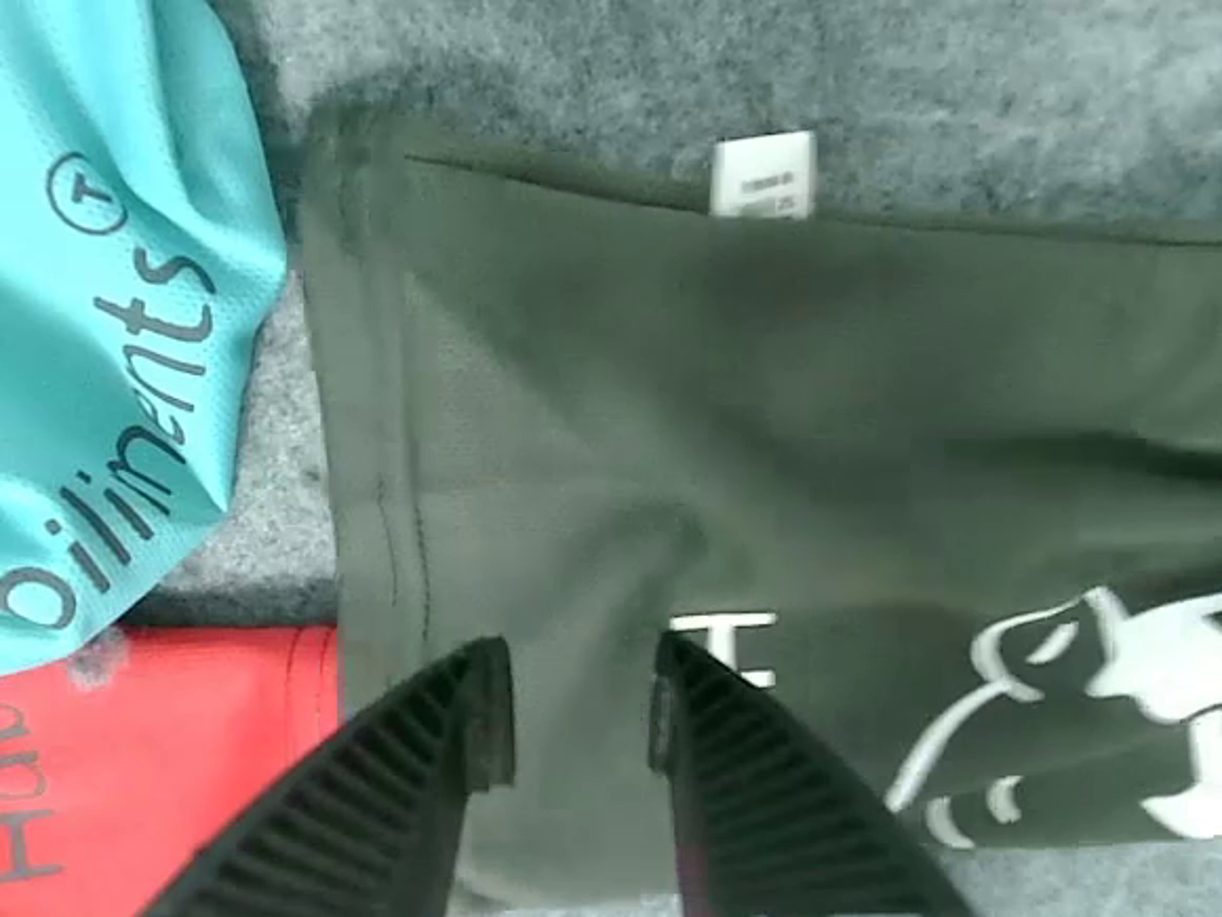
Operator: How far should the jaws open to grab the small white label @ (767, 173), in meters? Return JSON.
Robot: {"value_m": 0.018}
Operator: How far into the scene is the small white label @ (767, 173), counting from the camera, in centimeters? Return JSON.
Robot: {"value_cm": 17.4}
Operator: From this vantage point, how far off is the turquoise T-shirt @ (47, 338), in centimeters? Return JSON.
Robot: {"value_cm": 16.5}
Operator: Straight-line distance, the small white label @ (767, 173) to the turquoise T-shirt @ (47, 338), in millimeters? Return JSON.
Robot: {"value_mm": 130}
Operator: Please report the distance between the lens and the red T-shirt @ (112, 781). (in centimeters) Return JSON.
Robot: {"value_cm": 19.5}
